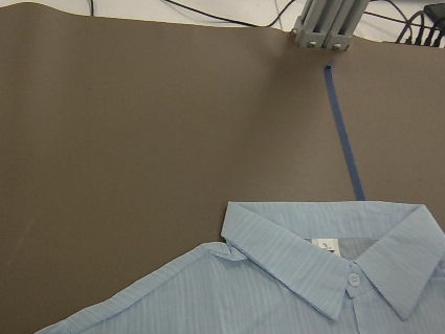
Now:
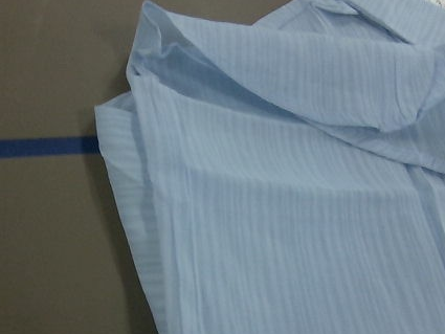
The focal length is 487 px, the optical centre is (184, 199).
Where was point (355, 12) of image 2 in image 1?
[244, 257]
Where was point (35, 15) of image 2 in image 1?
[7, 260]
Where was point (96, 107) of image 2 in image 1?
out of view
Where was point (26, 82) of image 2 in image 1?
out of view
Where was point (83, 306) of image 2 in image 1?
out of view
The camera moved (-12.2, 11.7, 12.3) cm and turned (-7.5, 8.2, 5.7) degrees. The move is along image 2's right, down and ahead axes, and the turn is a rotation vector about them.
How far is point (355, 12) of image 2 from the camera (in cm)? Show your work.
Same point in image 1: (244, 257)
Lens distortion: small
With the camera's turn undone = (244, 257) rotated by (7.5, -8.2, -5.7) degrees = (176, 190)
Parallax in x = 176 - 355 = -179 px
Pixels from centre = 176 - 184 = -8 px
Depth = (focal length * move right - pixels from centre * move ahead) / parallax = (487 * (-12.2) - (-8) * 12.3) / (-179) = (-5941.4 - (-98.4)) / (-179) = -5843 / (-179) = 32.6 cm
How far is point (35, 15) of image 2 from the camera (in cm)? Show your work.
Same point in image 1: (7, 260)
Lens distortion: small
With the camera's turn undone = (7, 260) rotated by (7.5, -8.2, -5.7) degrees = (-70, 220)
Parallax in y = 220 - 15 = 205 px
Pixels from centre = 220 - 199 = 21 px
Depth = (focal length * move down - pixels from centre * move ahead) / parallax = (487 * 11.7 - 21 * 12.3) / 205 = (5697.9 - 258.3) / 205 = 5439.6 / 205 = 26.5 cm
